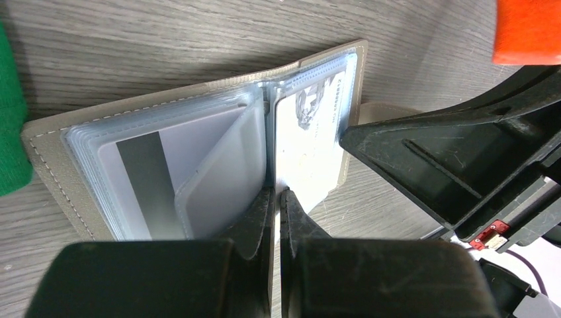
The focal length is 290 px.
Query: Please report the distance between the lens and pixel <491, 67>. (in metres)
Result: 0.300 m
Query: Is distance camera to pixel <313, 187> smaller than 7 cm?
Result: No
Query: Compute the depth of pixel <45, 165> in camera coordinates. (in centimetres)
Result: 8.9 cm
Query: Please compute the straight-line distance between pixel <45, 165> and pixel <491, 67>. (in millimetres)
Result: 378 mm
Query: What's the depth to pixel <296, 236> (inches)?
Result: 3.3 in
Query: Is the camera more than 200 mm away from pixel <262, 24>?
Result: No
